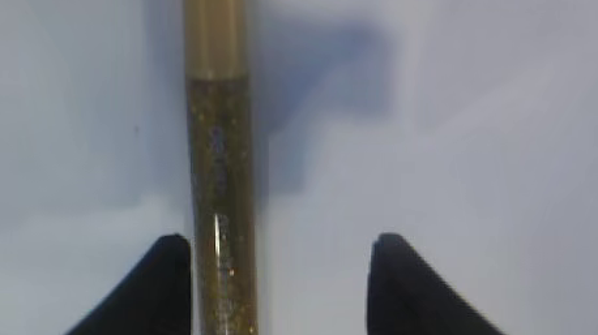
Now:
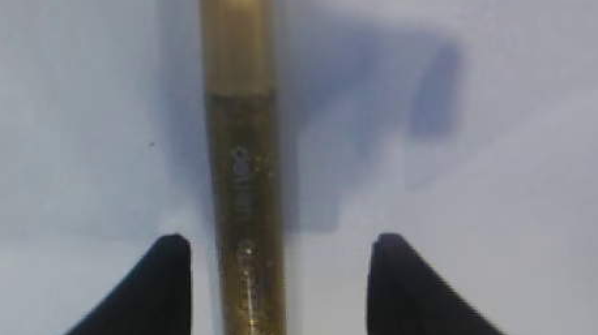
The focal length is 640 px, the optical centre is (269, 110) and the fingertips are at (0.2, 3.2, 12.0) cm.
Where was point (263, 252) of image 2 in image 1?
[236, 227]
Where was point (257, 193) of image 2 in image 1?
[232, 170]
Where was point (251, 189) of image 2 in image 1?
[226, 166]
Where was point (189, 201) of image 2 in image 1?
[169, 180]
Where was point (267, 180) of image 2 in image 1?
[240, 158]
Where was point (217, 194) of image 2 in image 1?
[195, 173]
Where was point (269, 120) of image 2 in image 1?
[242, 102]
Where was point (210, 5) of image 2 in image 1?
[192, 1]
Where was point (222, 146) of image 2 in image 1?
[200, 126]
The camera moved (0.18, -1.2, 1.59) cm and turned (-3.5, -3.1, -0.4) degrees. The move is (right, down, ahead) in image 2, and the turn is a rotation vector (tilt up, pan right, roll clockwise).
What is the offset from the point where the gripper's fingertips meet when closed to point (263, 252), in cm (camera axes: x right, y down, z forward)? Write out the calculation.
Match in image 1: (236, 227)
Lens distortion: small
Without the rotation = (236, 227) rotated by (3.5, 3.1, 0.4) degrees = (270, 187)
Parallax in y = 187 − 252 = -65 px
Pixels from centre = 187 − 110 = 77 px
Depth = (focal length × move down − pixels from centre × move ahead) ÷ parallax = (640 × (-1.2) − 77 × 1.59) ÷ (-65) = (-768 − 122.43) ÷ (-65) = -890.43 ÷ (-65) = 13.7 cm
Right of the camera = (x − centre x) × depth ÷ focal length = (263 − 269) × 13.7 ÷ 640 = -0.1 cm
Down from the camera = (y − centre y) × depth ÷ focal length = (252 − 110) × 13.7 ÷ 640 = 3.0 cm
From the fingertips = (right, down, depth) − fingertips = (-0.1, 3.0, 13.7) − (0.2, 3.2, 12.0) = (-0.3, -0.2, 1.7) cm
Is that point where the fingertips would close? no
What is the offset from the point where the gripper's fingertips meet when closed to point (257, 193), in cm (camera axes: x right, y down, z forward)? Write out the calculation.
Match in image 1: (232, 170)
Lens distortion: small
Without the rotation = (232, 170) rotated by (3.5, 3.1, 0.4) degrees = (266, 131)
Parallax in y = 131 − 193 = -62 px
Pixels from centre = 131 − 110 = 21 px
Depth = (focal length × move down − pixels from centre × move ahead) ÷ parallax = (640 × (-1.2) − 21 × 1.59) ÷ (-62) = (-768 − 33.39) ÷ (-62) = -801.39 ÷ (-62) = 12.9 cm
Right of the camera = (x − centre x) × depth ÷ focal length = (257 − 269) × 12.9 ÷ 640 = -0.2 cm
Down from the camera = (y − centre y) × depth ÷ focal length = (193 − 110) × 12.9 ÷ 640 = 1.7 cm
From the fingertips = (right, down, depth) − fingertips = (-0.2, 1.7, 12.9) − (0.2, 3.2, 12.0) = (-0.4, -1.5, 0.9) cm
Is that point where the fingertips would close? maybe
